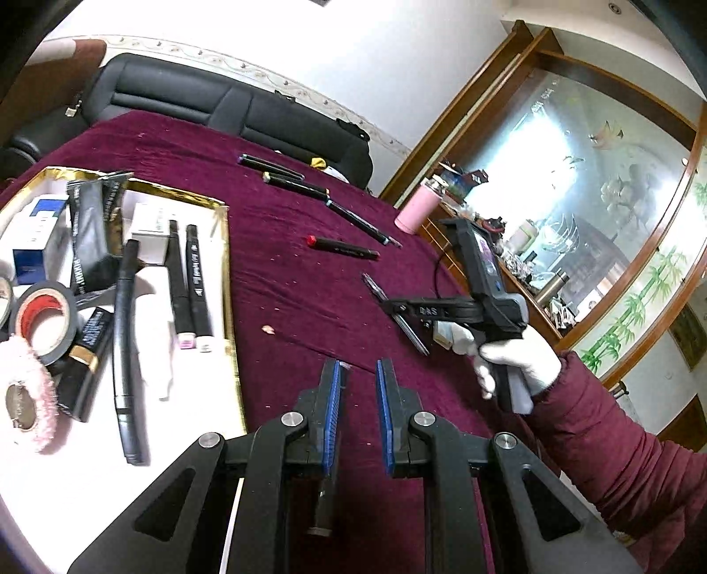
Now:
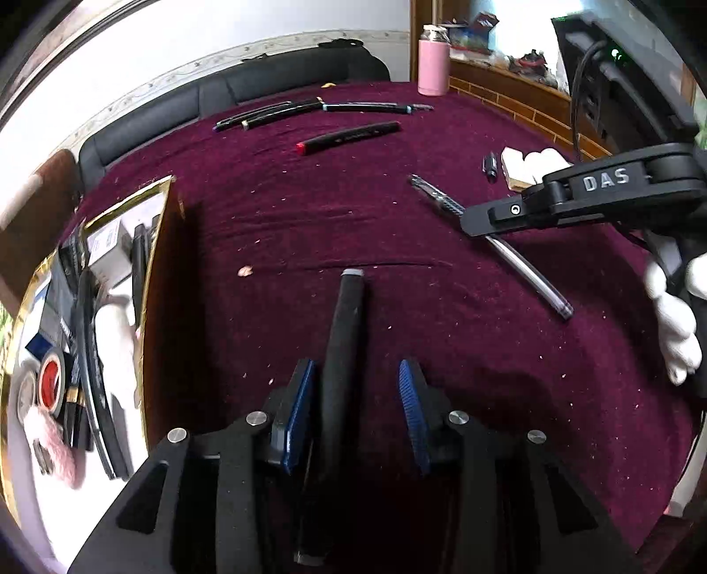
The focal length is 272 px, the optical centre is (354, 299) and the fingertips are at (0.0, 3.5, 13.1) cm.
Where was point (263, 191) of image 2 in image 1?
[279, 264]
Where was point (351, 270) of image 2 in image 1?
[337, 360]
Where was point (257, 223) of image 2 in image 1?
[274, 291]
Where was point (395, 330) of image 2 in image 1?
[358, 407]
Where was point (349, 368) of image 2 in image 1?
[337, 426]
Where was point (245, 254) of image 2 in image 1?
[267, 315]
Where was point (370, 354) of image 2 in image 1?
[348, 422]
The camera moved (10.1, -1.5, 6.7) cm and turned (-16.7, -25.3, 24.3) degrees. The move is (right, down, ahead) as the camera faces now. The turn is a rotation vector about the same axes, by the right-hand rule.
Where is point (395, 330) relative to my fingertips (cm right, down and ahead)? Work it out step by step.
Same point in image 1: (358, 407)
Lens distortion: small
With the camera's turn undone = (358, 407) rotated by (16.7, 25.3, -24.3) degrees = (512, 294)
Shift in x = 512 − 395 = 117 px
Pixels from centre = 512 − 354 = 158 px
Depth = (focal length × move right − pixels from centre × move ahead) / shift = (272 × 10.1 − 158 × 6.7) / 117 = (2747.2 − 1058.6) / 117 = 1688.6 / 117 = 14.4 cm
Right of the camera = (x − centre x) × depth / focal length = (395 − 354) × 14.4 / 272 = 2.2 cm
Down from the camera = (y − centre y) × depth / focal length = (330 − 299) × 14.4 / 272 = 1.6 cm
From the fingertips = (right, down, depth) − fingertips = (2.2, 1.6, 14.4) − (0.0, 3.5, 13.1) = (2.2, -1.9, 1.3) cm
Between the fingers? no
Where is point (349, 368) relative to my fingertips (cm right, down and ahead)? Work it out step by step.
Same point in image 1: (337, 426)
Lens distortion: small
With the camera's turn undone = (337, 426) rotated by (16.7, 25.3, -24.3) degrees = (496, 318)
Shift in x = 496 − 349 = 147 px
Pixels from centre = 496 − 354 = 142 px
Depth = (focal length × move right − pixels from centre × move ahead) / shift = (272 × 10.1 − 142 × 6.7) / 147 = (2747.2 − 951.4) / 147 = 1795.8 / 147 = 12.2 cm
Right of the camera = (x − centre x) × depth / focal length = (349 − 354) × 12.2 / 272 = -0.2 cm
Down from the camera = (y − centre y) × depth / focal length = (368 − 299) × 12.2 / 272 = 3.1 cm
From the fingertips = (right, down, depth) − fingertips = (-0.2, 3.1, 12.2) − (0.0, 3.5, 13.1) = (-0.2, -0.4, -0.9) cm
Between the fingers? yes
